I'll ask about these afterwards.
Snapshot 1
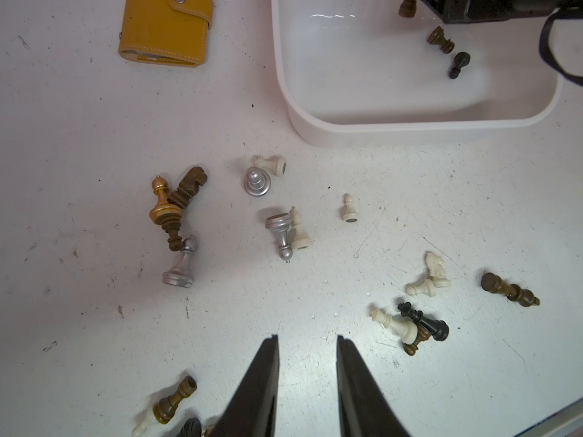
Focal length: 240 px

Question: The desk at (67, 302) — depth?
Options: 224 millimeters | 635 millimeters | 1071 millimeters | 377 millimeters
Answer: 224 millimeters

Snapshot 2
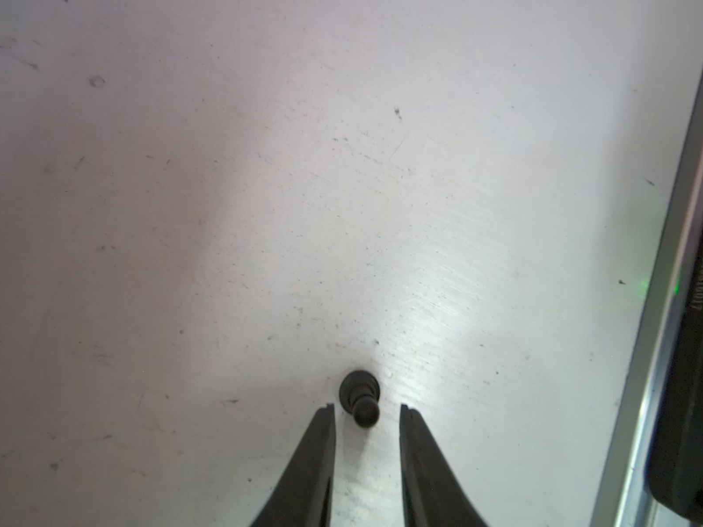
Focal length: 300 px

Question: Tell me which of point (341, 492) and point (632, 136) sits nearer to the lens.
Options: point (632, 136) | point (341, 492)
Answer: point (341, 492)

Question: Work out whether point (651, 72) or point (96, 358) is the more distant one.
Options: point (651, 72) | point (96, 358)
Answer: point (651, 72)

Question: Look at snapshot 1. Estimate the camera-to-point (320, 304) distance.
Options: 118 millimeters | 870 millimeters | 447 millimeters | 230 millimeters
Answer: 230 millimeters

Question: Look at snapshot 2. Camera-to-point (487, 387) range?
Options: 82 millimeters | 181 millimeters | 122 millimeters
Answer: 122 millimeters

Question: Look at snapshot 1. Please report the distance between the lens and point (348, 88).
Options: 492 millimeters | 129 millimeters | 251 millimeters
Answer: 251 millimeters

